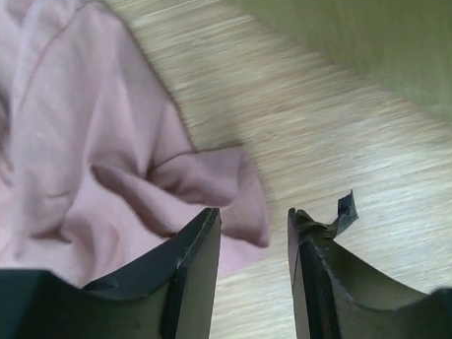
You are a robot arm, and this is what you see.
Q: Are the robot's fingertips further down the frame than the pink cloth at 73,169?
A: Yes.
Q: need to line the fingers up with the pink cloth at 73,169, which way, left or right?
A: I'm going with left.
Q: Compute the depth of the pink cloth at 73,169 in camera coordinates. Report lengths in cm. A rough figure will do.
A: I'd estimate 24cm.
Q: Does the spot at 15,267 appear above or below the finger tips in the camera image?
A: The spot at 15,267 appears below the finger tips in the camera image.
